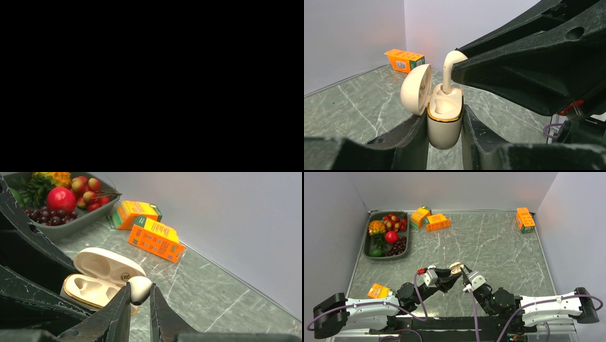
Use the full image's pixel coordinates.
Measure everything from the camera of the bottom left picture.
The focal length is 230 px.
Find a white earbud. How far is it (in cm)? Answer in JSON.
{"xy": [140, 288], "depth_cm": 13.9}
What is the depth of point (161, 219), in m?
0.834
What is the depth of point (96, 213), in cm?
65.5
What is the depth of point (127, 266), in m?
0.160
